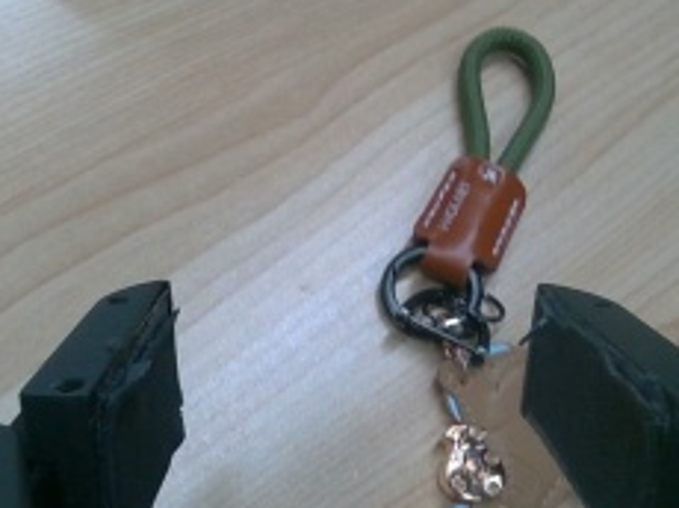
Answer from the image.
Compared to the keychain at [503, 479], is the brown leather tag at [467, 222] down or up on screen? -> up
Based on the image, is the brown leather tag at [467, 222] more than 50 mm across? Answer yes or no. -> No.
